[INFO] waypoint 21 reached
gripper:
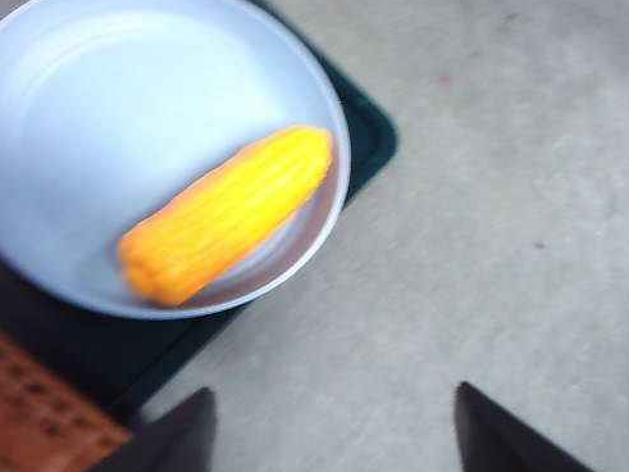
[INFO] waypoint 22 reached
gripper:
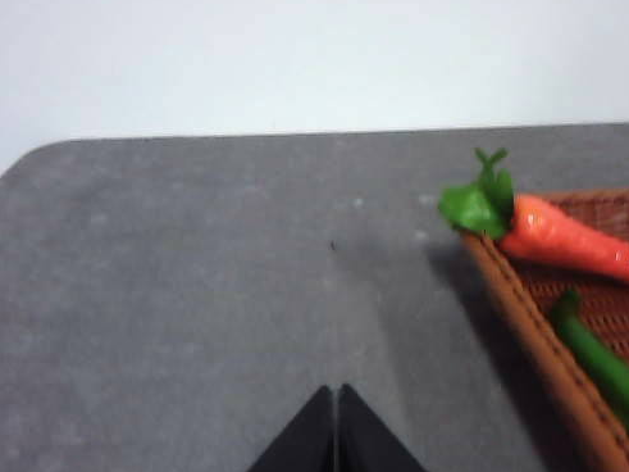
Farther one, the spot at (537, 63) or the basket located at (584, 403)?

It would be the spot at (537, 63).

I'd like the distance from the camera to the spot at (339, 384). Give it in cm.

It's 35.1 centimetres away.

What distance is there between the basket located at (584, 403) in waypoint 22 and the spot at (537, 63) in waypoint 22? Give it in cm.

Looks like 57.7 centimetres.

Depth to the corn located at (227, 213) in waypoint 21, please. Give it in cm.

Around 29.5 centimetres.

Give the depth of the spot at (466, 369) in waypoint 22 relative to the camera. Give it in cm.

It's about 35.8 centimetres away.

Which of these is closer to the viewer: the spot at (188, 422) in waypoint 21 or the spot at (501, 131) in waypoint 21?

It's the spot at (188, 422) in waypoint 21.

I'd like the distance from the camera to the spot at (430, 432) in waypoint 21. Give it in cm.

Close to 32.3 centimetres.

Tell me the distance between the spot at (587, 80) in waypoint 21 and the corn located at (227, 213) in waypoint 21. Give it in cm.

31.8 centimetres

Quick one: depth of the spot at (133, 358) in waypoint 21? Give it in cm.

29.6 centimetres, roughly.

